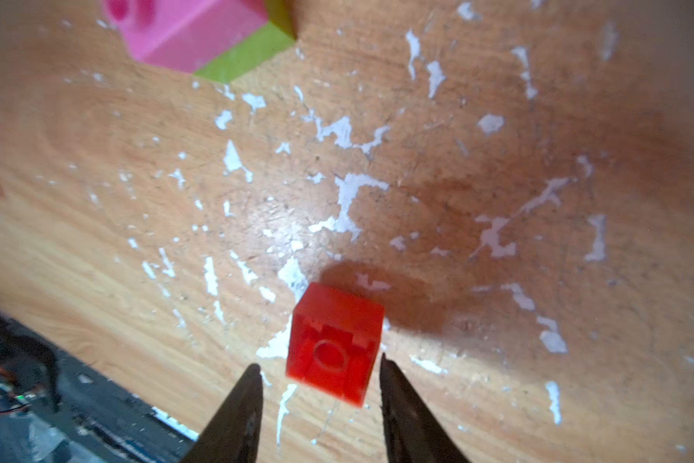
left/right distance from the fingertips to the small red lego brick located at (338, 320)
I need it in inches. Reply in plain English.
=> Roughly 0.2 inches right for the small red lego brick located at (338, 320).
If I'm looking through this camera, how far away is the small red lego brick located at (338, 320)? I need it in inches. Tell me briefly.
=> Around 3.8 inches.
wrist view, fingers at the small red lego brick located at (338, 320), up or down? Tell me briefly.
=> Up from the camera's view.
